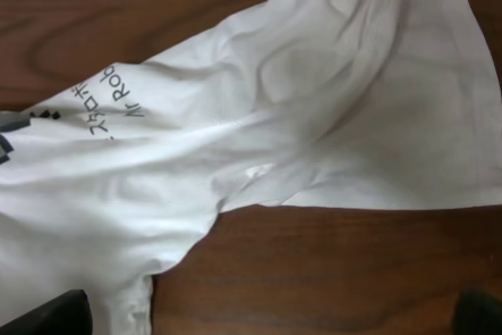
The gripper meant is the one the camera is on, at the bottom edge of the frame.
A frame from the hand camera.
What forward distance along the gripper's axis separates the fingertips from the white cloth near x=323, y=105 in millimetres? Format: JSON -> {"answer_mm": 211}
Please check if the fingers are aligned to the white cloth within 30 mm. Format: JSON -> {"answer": false}
